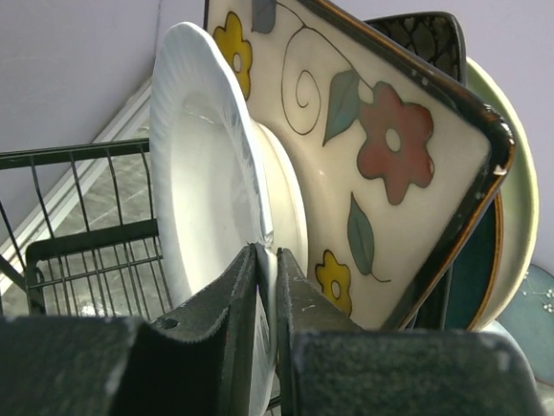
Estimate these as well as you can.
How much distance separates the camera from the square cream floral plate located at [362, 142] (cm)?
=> 13.9
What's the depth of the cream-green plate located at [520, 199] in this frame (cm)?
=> 18.1
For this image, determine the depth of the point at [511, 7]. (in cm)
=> 39.8
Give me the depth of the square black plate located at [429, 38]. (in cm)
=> 14.8
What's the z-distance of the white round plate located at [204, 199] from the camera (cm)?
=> 25.4
